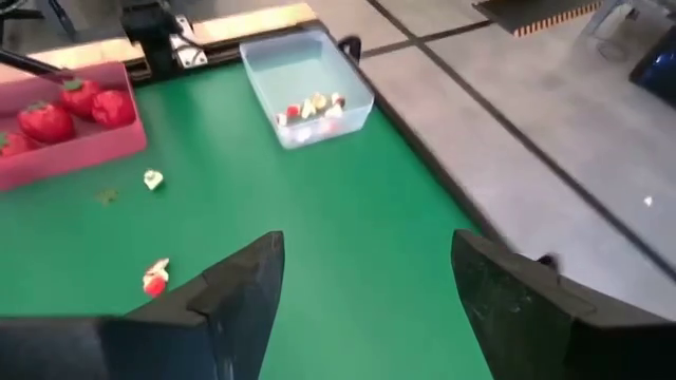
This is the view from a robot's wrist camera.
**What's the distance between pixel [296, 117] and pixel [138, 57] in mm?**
382 mm

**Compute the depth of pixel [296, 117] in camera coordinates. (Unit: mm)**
697 mm

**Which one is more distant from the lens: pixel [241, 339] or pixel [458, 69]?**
Pixel [458, 69]

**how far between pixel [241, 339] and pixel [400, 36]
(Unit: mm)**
2589 mm

